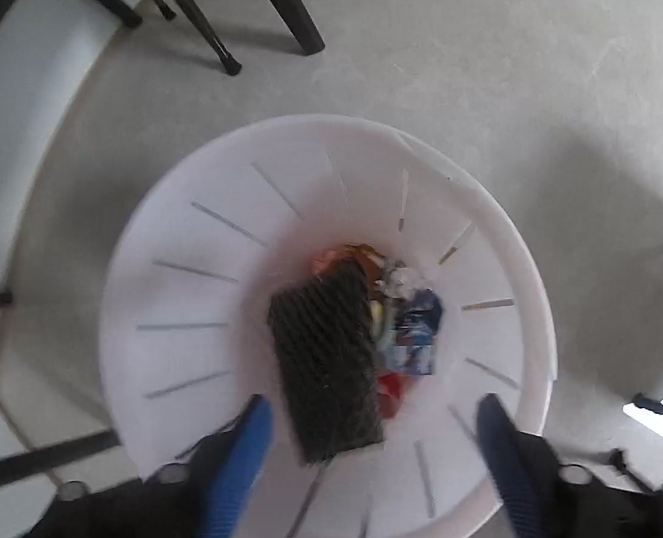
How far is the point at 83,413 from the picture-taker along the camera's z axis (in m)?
0.76

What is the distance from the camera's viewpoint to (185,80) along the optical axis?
0.76 metres

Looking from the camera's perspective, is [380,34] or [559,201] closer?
[559,201]

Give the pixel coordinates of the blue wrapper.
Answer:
(414, 334)

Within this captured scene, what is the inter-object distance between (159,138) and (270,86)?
0.912 ft

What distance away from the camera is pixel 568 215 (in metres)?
0.58

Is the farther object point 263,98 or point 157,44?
point 157,44

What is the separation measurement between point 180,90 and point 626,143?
0.99 m

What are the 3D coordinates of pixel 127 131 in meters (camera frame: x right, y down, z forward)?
(-0.509, -0.347, 0.784)

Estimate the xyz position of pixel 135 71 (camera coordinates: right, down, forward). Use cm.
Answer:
(-54.2, -54.5, 81.2)

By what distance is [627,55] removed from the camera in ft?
1.90

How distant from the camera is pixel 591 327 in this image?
1.829 ft

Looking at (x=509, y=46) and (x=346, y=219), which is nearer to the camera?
(x=346, y=219)

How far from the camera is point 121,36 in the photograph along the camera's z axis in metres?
0.85

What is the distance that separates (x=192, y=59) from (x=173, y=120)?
0.18 metres

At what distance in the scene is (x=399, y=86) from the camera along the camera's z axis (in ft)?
2.19

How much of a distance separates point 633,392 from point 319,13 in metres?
1.06

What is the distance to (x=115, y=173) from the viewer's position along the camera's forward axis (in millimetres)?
778
